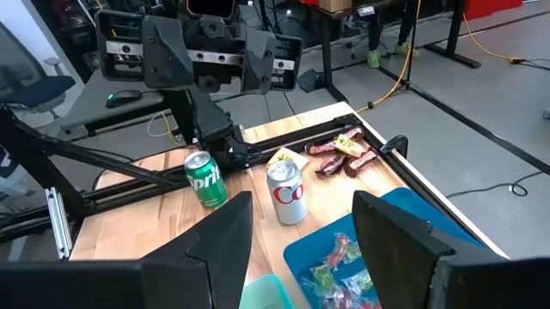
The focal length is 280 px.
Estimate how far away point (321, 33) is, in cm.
252.9
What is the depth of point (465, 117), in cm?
211.3
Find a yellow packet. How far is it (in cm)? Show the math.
Position in the image: (285, 154)
Endpoints: (271, 157), (307, 159)
Apparent size = sqrt((307 - 271)**2 + (159 - 157)**2) = 36 px
True size ~ 9.3 cm
Depth = focal length * true size / apparent size = 280 * 9.3 / 36 = 72.3 cm
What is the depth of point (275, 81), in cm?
30.1
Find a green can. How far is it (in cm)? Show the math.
Position in the image: (201, 166)
Endpoints: (191, 187), (219, 173)
Apparent size = sqrt((219 - 191)**2 + (187 - 173)**2) = 31 px
True size ~ 6.3 cm
Depth = focal length * true size / apparent size = 280 * 6.3 / 31 = 56.9 cm
